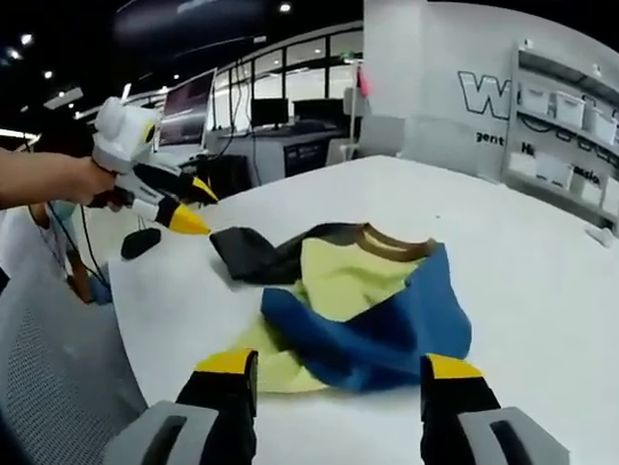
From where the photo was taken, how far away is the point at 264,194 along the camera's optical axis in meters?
0.65

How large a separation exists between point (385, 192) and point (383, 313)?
1.698ft

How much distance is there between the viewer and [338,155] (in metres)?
2.36

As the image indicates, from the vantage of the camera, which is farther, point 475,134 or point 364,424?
point 475,134

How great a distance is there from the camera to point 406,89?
2093mm

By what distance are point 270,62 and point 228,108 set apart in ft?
5.53

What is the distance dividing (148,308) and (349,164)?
86.9 centimetres

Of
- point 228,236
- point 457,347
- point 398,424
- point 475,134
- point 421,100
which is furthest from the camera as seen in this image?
point 421,100

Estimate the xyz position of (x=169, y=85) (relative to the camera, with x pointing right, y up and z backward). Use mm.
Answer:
(-3684, 3803, -4636)

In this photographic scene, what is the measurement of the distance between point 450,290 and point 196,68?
6.69 meters

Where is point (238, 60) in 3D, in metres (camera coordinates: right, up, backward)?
(-1.736, 3.995, -4.414)

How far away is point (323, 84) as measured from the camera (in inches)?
137.54

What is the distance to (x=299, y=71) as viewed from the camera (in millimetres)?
3692

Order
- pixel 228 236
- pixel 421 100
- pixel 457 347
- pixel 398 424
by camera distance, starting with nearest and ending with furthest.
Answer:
pixel 398 424
pixel 457 347
pixel 228 236
pixel 421 100

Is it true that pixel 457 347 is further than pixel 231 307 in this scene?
No

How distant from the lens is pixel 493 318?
0.23 meters

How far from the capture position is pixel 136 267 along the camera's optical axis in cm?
36.3

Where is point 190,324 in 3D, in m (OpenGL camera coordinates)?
(-0.147, -0.109, -0.255)

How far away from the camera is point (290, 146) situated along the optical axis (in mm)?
2210

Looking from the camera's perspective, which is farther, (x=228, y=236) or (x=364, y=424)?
(x=228, y=236)

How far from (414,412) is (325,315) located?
123 millimetres

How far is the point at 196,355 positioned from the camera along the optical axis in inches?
8.49

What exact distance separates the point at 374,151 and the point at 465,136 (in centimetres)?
124.5
